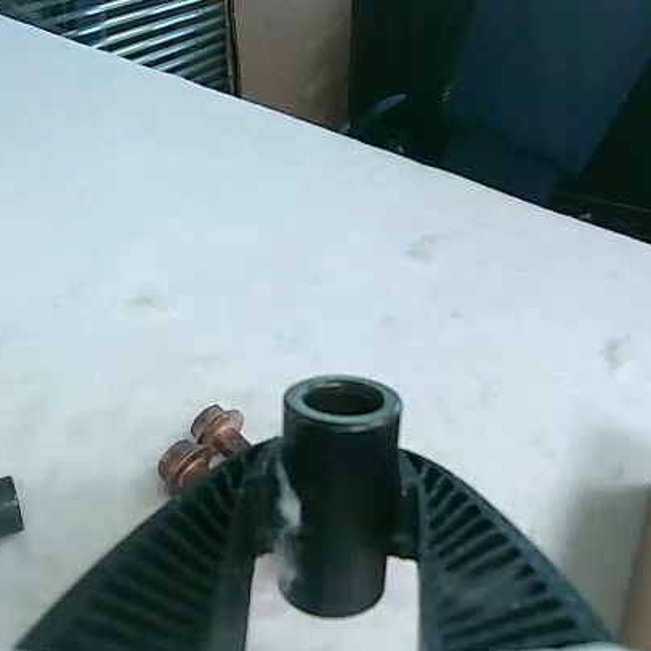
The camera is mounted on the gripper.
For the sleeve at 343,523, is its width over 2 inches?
No
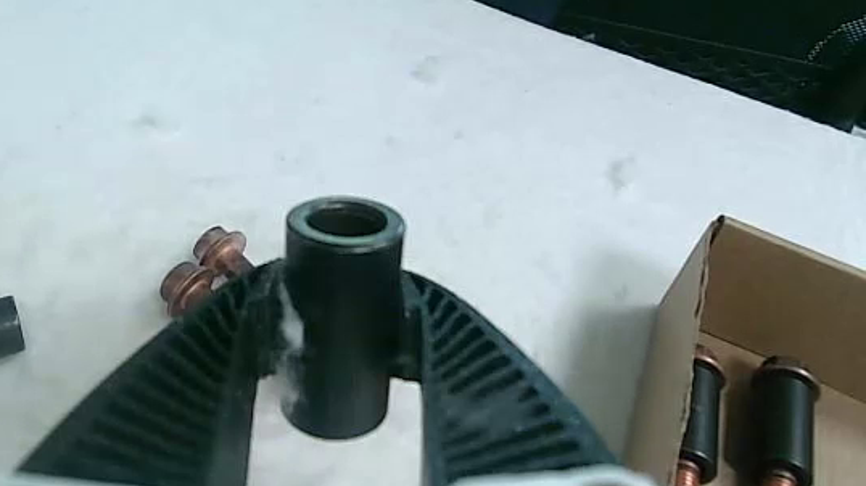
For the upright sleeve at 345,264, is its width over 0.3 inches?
Yes
